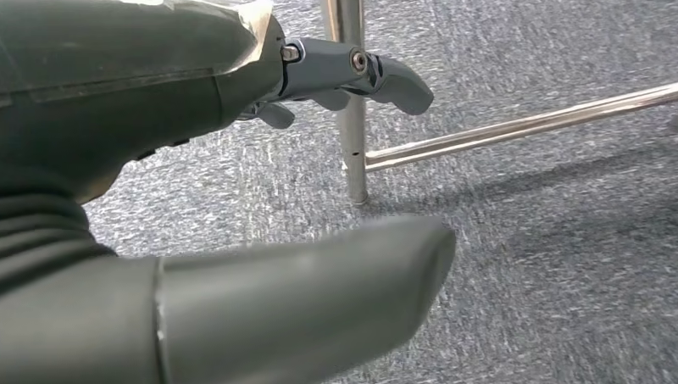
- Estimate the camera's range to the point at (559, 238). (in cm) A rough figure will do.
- It's roughly 33 centimetres from the lens.
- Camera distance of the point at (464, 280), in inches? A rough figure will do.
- Depth: 13 inches.
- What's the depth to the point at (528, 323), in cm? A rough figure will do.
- 32 centimetres or so.
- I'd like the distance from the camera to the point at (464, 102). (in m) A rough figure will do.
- Maybe 0.37 metres.
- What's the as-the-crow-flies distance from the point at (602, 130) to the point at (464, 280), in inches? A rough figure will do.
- approx 8 inches
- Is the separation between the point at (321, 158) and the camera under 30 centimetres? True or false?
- false
